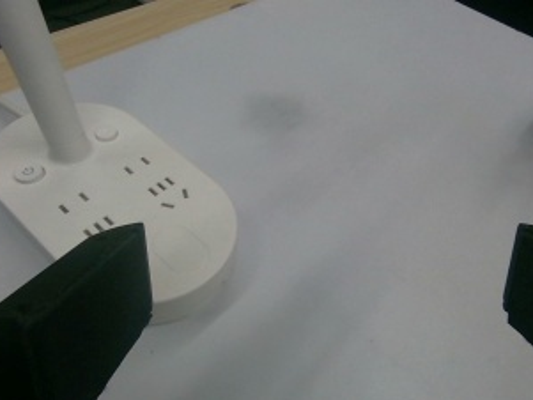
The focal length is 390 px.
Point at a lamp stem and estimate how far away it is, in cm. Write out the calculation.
Location: (41, 75)
Endpoints: (20, 85), (60, 66)
Apparent size = √((60 - 20)² + (85 - 66)²) = 44 px
True size ≈ 2.2 cm
Distance from the camera = focal length × true size / apparent size = 390 × 2.2 / 44 = 19.5 cm
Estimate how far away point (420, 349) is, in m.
0.24
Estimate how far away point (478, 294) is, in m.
0.27
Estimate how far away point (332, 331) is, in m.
0.24
